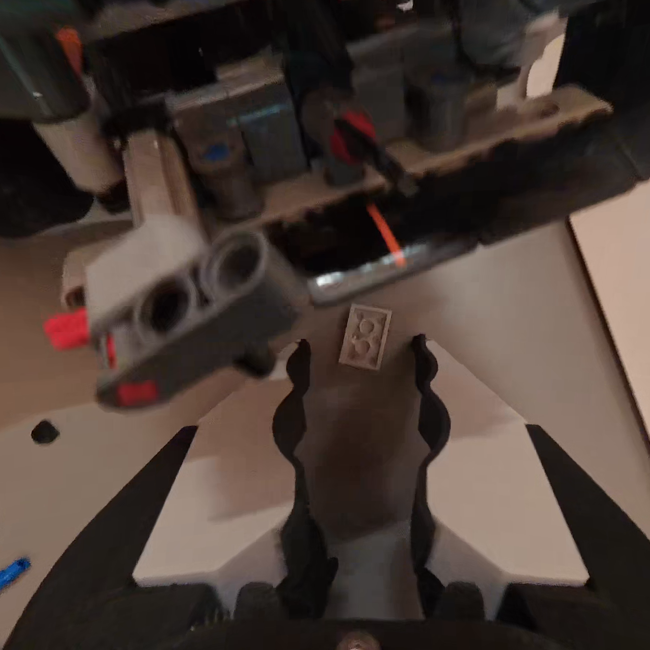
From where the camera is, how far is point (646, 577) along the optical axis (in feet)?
0.170

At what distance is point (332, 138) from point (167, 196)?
21 millimetres

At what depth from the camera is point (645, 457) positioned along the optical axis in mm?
128

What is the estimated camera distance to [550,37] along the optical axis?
0.556 ft

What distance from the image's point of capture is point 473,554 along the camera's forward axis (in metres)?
0.058

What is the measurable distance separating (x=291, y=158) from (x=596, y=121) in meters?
0.043

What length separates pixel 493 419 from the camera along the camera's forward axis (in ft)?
0.292

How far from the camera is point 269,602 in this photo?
53mm

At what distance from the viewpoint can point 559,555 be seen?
5.7cm

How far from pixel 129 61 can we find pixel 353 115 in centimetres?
3.5

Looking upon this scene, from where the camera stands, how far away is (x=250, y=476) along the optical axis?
0.077 meters

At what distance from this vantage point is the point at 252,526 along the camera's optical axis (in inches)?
2.60

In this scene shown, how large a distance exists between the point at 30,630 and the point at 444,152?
0.087 m

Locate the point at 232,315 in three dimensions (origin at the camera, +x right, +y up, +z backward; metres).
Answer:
(-0.008, 0.000, -0.037)

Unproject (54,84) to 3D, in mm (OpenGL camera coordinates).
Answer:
(-29, 25, -51)

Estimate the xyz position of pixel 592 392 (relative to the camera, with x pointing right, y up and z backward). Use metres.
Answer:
(0.101, -0.026, -0.137)
